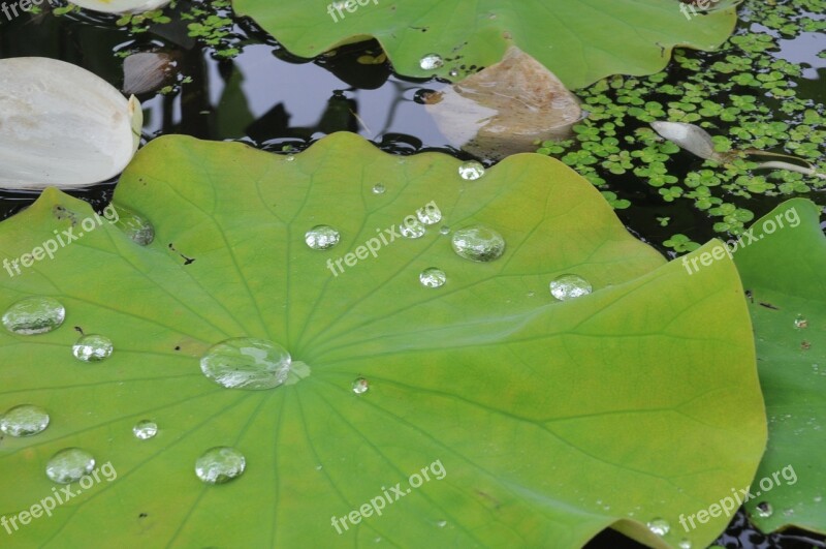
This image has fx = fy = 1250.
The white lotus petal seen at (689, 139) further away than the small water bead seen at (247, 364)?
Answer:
Yes.
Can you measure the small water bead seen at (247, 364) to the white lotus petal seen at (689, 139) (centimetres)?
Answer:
Approximately 22.8 centimetres.
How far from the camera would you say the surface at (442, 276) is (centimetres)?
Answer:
Approximately 42.3 centimetres.
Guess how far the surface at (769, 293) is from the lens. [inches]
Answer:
Approximately 17.0 inches.
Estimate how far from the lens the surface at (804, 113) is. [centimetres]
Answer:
Approximately 53.9 centimetres.
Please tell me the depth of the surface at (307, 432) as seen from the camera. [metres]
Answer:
Approximately 0.381 metres.
